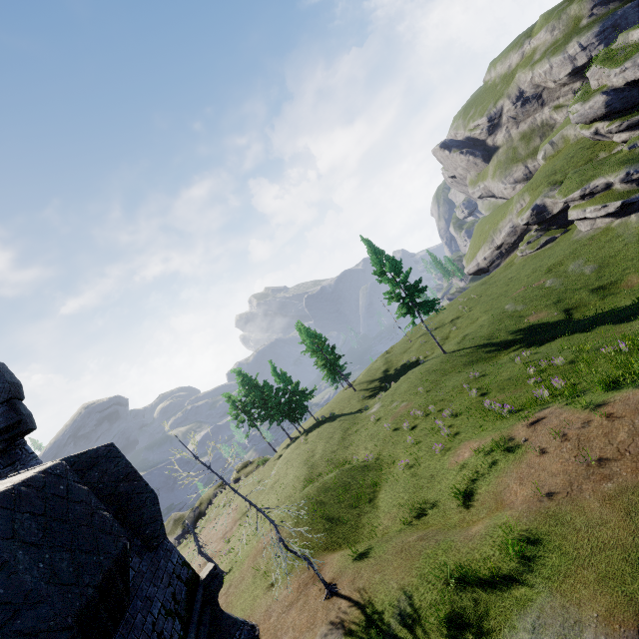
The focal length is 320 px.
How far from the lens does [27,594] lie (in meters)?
2.54

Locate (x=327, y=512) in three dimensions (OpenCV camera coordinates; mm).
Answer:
(501, 11413, 18875)

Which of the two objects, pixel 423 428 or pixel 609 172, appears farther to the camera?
pixel 609 172

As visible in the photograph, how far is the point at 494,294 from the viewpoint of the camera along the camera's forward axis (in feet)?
139

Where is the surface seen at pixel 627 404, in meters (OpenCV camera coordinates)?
(11.09, 3.07, 11.51)

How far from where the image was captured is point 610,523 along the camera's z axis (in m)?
8.88

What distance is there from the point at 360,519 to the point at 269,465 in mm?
29794

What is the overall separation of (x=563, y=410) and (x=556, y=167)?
157 feet

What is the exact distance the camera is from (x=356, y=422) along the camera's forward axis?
3206cm

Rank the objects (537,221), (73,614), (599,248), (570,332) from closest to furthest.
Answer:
1. (73,614)
2. (570,332)
3. (599,248)
4. (537,221)

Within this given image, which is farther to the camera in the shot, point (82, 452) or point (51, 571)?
point (82, 452)

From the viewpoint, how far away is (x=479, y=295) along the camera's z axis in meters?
46.0

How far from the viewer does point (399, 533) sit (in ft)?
46.1

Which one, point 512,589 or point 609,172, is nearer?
point 512,589

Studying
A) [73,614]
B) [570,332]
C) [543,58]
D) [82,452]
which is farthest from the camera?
[543,58]

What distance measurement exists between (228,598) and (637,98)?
57323 millimetres

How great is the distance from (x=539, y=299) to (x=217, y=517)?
4784cm

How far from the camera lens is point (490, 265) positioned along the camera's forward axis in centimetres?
5753

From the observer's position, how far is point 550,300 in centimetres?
3194

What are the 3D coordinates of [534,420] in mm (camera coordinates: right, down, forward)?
(9744, 4589, 14469)

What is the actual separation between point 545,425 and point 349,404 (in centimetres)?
3279

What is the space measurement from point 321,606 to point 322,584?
114 centimetres

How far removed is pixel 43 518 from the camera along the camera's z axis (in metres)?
3.02
